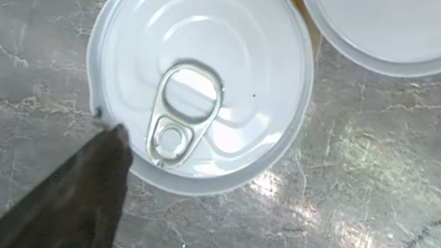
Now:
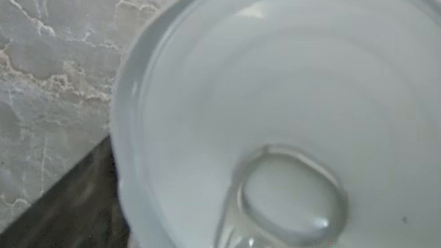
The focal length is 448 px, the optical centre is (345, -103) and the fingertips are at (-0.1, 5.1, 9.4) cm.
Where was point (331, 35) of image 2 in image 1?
out of view
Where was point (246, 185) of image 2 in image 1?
[165, 91]
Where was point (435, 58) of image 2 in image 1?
[265, 4]
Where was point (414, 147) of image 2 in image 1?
[256, 53]
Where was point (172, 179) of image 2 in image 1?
[122, 98]
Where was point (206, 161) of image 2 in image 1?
[142, 83]
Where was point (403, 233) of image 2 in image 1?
[254, 103]
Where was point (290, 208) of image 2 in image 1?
[190, 101]
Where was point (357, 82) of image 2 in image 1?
[225, 22]
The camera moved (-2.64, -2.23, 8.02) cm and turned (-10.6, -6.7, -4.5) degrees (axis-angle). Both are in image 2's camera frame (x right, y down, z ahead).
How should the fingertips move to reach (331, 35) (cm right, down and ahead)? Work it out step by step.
Same point in image 1: out of view, so can't triangulate
Depth by eye ~ 7.6 cm
Right of the camera ~ -0.2 cm
Down from the camera ~ 2.2 cm
From the fingertips = (right, down, depth) - fingertips = (-0.2, 2.2, 7.6) - (-0.1, 5.1, 9.4) = (-0.1, -2.9, -1.8) cm
Between the fingers? no
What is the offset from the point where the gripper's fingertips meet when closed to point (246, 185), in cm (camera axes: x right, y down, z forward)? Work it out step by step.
Same point in image 1: (165, 91)
Lens distortion: small
With the camera's turn undone = (165, 91) rotated by (10.6, 6.7, 4.5) degrees = (221, -18)
Shift in y = -18 - 185 = -203 px
Pixels from centre = -18 - (-103) = 85 px
Depth = (focal length * move down - pixels from centre * move ahead) / shift = (448 * (-2.23) - 85 * 8.02) / (-203) = (-999.04 - 681.7) / (-203) = -1680.74 / (-203) = 8.3 cm
Right of the camera ~ -1.8 cm
Down from the camera ~ 5.0 cm
From the fingertips = (right, down, depth) - fingertips = (-1.8, 5.0, 8.3) - (-0.1, 5.1, 9.4) = (-1.7, -0.1, -1.1) cm
Between the fingers? yes
